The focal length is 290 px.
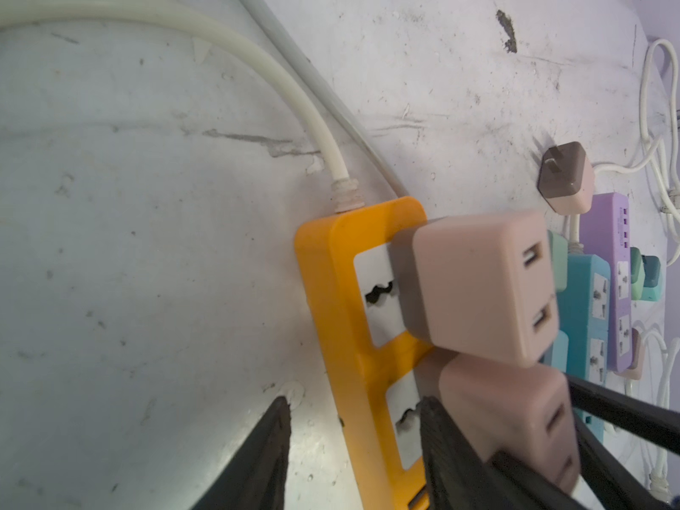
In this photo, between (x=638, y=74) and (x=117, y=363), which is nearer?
(x=117, y=363)

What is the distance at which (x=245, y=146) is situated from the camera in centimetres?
11.4

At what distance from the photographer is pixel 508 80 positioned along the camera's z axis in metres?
0.21

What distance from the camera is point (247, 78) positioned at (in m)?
0.11

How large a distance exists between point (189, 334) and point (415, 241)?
8.3cm

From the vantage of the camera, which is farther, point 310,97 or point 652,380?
point 652,380

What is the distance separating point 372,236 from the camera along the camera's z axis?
0.342 ft

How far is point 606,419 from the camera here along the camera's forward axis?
0.322 ft

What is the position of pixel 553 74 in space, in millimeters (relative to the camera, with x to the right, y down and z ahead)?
(200, -158, 251)

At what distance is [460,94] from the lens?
7.09 inches

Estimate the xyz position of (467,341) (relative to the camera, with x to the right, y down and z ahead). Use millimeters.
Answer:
(40, 25, 87)

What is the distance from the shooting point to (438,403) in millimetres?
86

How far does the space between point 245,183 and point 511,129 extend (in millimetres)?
206

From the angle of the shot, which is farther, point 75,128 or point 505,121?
point 505,121

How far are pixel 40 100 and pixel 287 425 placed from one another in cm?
11.3

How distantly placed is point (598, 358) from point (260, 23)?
31.4cm

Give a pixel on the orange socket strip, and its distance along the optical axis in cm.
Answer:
[347, 309], 10.0 cm

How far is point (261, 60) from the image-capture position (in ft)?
0.37
